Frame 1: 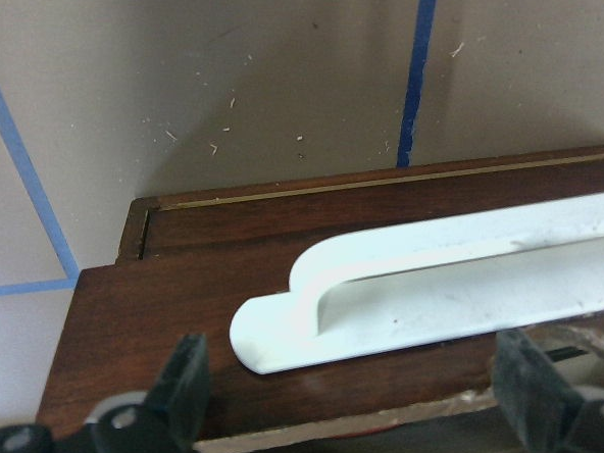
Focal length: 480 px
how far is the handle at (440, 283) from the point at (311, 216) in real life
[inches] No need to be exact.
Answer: 5 inches
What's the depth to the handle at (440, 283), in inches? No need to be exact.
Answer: 8 inches
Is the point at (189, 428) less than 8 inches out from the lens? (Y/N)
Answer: Y
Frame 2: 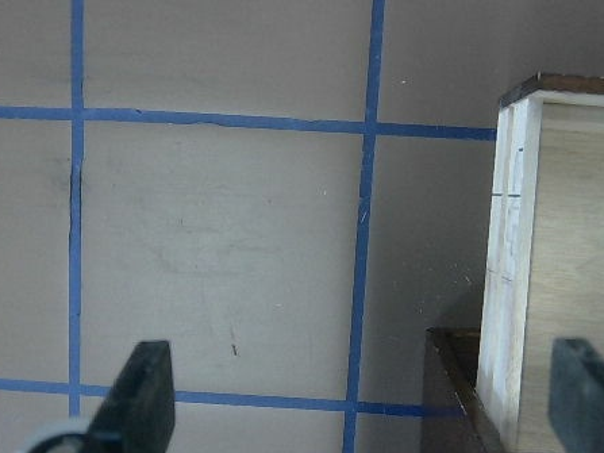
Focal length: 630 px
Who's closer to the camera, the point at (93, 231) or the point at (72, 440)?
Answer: the point at (72, 440)
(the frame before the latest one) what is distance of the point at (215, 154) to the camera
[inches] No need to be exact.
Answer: 12 inches
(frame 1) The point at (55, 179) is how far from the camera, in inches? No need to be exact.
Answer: 12 inches
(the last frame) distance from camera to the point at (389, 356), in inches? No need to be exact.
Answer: 21 inches
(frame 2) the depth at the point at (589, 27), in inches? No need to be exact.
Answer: 19 inches
